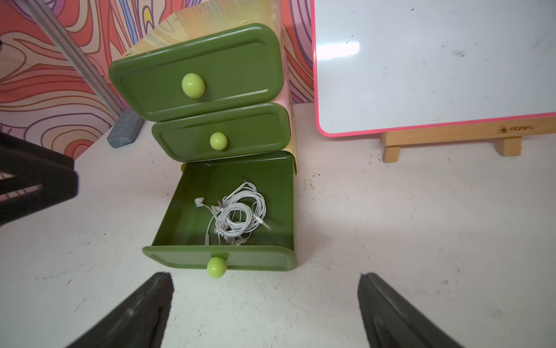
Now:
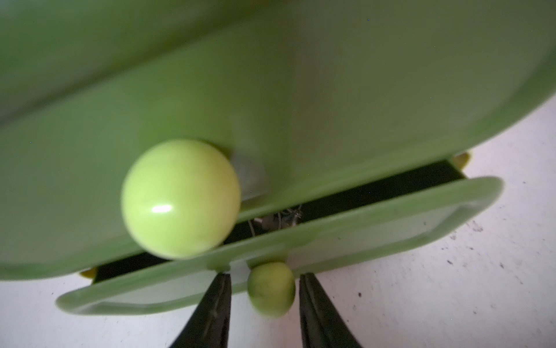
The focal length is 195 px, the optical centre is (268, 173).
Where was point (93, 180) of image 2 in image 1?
[205, 136]
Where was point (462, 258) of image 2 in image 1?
[305, 195]
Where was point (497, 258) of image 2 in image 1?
[315, 197]
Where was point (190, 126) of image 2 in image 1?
[224, 130]
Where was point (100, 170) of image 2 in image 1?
[207, 134]
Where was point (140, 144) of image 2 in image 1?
[215, 131]
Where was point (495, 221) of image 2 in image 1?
[321, 187]
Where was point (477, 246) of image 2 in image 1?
[311, 193]
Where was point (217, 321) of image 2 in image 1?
on the gripper
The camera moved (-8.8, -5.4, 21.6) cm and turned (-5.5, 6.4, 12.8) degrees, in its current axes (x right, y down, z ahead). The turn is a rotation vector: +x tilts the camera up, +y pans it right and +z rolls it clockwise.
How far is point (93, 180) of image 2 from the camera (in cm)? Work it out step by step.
Match in image 1: (205, 136)
Lens distortion: small
Corrected for the turn = (205, 136) rotated by (5.5, -6.4, -12.8) degrees = (169, 133)
Disparity in x = 169 - 93 = 76 px
Pixels from centre = 169 - 268 = -99 px
Depth = (focal length * move right - pixels from centre * move ahead) / disparity = (195 * (-8.8) - (-99) * 21.6) / 76 = (-1716 - (-2138.4)) / 76 = 422.4 / 76 = 5.6 cm
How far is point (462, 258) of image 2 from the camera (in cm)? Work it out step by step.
Match in image 1: (305, 195)
Lens distortion: small, but non-square pixels can throw off triangulation
Depth by eye ~ 11.5 cm
